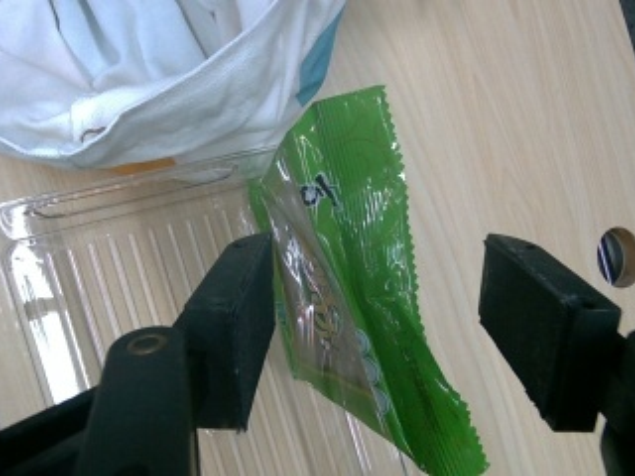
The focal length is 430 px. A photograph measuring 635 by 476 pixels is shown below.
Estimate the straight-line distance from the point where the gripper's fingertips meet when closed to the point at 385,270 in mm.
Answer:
15

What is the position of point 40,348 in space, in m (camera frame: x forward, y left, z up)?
(0.231, 0.143, -0.057)

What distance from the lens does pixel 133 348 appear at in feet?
0.219

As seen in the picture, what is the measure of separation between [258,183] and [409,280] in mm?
150

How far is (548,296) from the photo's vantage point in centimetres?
7.2

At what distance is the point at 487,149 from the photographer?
0.309m

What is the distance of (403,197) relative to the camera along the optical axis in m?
0.127

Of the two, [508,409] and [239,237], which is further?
[508,409]

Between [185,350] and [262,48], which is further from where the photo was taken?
[262,48]

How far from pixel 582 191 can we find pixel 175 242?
0.303 meters

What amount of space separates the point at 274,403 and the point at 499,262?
0.202 meters

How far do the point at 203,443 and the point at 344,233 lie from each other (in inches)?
7.07

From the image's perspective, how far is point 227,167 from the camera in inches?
9.51

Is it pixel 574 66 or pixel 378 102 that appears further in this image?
pixel 574 66

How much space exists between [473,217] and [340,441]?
0.573 feet

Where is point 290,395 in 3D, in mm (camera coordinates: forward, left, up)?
(260, 16, -95)

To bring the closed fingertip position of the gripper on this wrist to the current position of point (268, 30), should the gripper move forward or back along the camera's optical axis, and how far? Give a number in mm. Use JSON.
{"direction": "forward", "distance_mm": 53}

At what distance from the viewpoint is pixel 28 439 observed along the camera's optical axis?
0.200ft

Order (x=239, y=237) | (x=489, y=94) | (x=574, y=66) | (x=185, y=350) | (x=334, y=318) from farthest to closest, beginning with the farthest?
(x=574, y=66) → (x=489, y=94) → (x=239, y=237) → (x=334, y=318) → (x=185, y=350)

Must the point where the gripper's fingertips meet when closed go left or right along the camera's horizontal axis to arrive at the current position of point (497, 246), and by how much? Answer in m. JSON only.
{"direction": "right", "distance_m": 0.024}

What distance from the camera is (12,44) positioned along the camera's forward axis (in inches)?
8.89

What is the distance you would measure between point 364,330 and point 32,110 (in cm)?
16.0

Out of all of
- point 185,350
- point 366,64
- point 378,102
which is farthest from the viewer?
point 366,64

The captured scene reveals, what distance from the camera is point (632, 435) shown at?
0.059 metres

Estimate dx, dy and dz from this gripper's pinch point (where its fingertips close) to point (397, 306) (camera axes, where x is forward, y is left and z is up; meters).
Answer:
(0.014, -0.009, -0.014)

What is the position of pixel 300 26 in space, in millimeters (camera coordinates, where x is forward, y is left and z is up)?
(184, 7, 90)

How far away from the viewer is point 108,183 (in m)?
0.244
